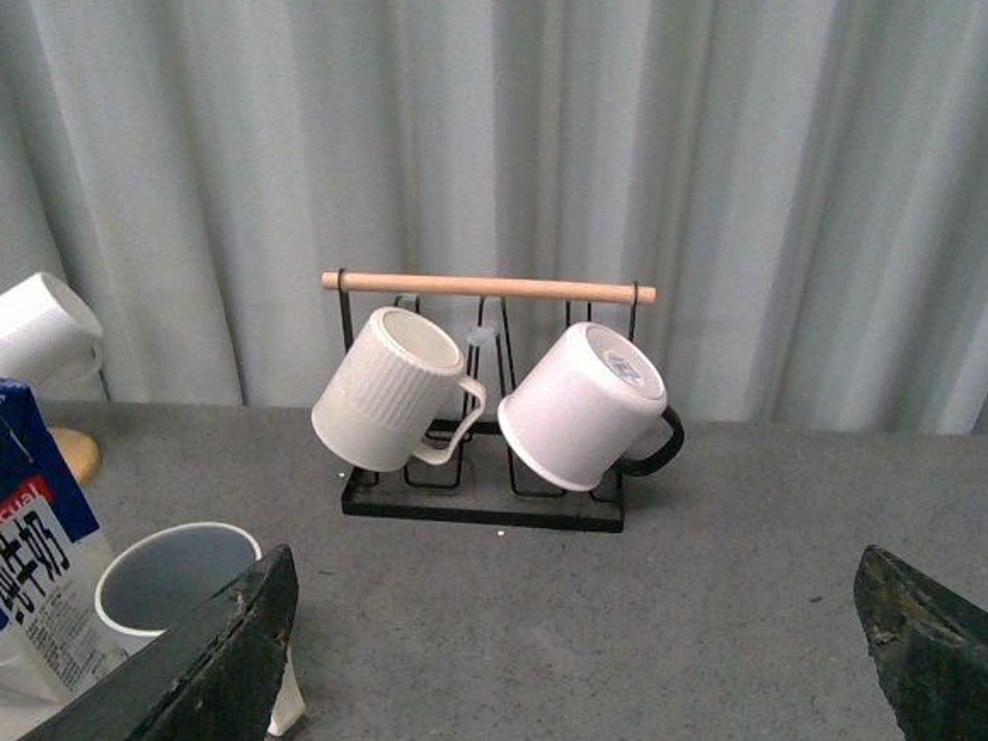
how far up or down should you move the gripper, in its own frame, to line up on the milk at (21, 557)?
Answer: 14.1 centimeters down
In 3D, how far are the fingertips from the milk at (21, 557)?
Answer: 30.9 centimeters
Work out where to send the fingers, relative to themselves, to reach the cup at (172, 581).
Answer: 20.0 centimeters to the left, 20.9 centimeters down, 20.9 centimeters forward
